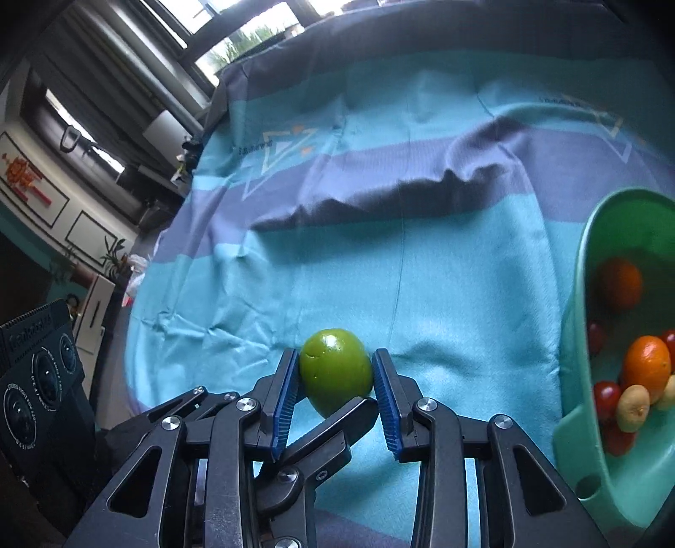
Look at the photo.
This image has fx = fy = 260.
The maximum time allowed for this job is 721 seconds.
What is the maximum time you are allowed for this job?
The maximum time allowed is 721 seconds.
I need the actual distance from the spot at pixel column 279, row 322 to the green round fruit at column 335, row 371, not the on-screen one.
15 cm.
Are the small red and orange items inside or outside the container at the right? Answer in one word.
Inside
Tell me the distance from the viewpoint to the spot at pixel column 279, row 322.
24 cm.
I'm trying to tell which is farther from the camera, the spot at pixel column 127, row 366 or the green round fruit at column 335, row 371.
The spot at pixel column 127, row 366.
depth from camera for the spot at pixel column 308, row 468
7 cm.
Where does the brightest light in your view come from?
The brightest light comes from the windows at the top of the view.
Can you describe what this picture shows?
A gripper with two dark jaws holds a green round fruit over a blue striped cloth, with a green container of small red, orange and tan items on the right and a room with windows in the background.
